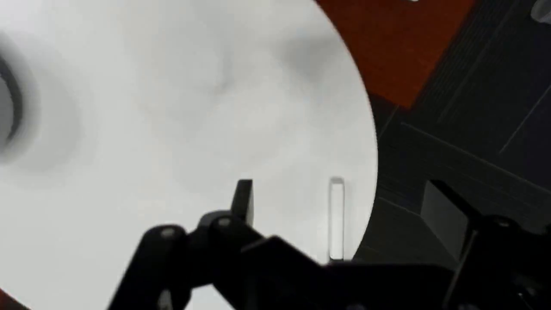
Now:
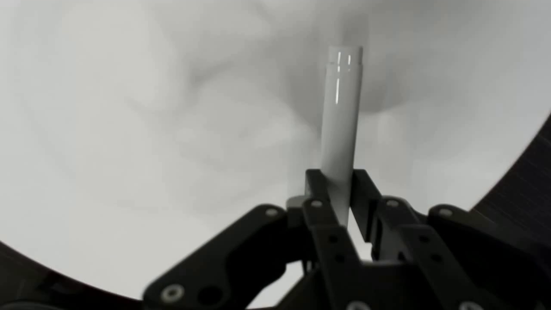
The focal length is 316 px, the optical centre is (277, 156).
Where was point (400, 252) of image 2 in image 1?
on the gripper
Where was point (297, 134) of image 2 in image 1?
hidden
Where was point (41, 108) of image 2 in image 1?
[87, 242]
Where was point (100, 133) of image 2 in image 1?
[124, 250]
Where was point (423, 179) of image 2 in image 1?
[317, 246]
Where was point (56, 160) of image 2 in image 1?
[98, 270]
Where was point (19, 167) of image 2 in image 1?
[74, 278]
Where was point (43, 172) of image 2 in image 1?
[90, 279]
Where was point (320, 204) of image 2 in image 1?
on the gripper
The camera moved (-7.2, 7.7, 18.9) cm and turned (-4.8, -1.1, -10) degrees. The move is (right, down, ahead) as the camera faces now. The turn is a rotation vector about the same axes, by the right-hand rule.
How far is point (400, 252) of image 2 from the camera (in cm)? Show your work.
Same point in image 1: it moves with the camera, so can't triangulate
Depth by eye: about 10.0 cm
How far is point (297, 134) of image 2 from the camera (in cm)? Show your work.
Same point in image 1: hidden, so can't triangulate
Depth by eye: about 24.6 cm
